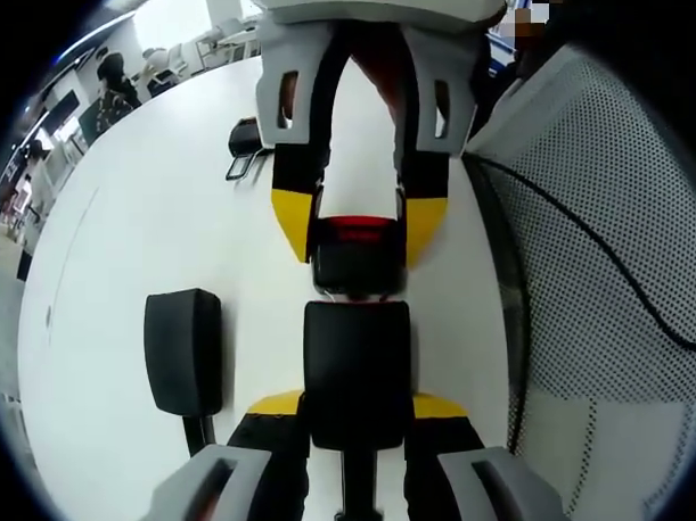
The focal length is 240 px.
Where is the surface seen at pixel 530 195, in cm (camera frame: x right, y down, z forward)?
(14.1, -5.4, 14.4)

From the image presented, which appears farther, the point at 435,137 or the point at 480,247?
the point at 480,247

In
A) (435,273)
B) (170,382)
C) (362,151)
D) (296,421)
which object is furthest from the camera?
(362,151)

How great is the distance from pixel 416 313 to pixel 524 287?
0.294 feet

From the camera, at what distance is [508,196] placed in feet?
0.536

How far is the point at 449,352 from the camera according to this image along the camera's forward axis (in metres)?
0.124

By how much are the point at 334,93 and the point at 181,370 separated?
16.0 centimetres

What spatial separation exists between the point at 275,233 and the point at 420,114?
0.384ft

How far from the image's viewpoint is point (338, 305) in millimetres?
107

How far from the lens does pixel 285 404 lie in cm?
8.4

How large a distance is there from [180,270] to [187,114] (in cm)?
29.0

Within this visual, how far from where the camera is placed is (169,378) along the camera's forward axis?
9.4cm

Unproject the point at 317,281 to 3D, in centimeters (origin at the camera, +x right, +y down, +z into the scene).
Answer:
(-1.7, 1.1, 13.0)

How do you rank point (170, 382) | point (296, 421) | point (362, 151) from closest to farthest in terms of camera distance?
point (296, 421) < point (170, 382) < point (362, 151)

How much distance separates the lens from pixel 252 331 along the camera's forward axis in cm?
13.1

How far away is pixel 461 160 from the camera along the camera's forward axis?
0.634 feet

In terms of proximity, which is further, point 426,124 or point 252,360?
point 252,360

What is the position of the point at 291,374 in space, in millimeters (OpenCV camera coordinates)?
(-32, 63, 121)

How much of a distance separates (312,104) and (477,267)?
0.140m

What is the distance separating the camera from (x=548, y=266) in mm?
125

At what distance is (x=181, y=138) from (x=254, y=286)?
0.251 m

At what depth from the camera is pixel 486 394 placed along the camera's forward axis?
0.366 feet

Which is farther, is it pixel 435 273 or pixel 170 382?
pixel 435 273
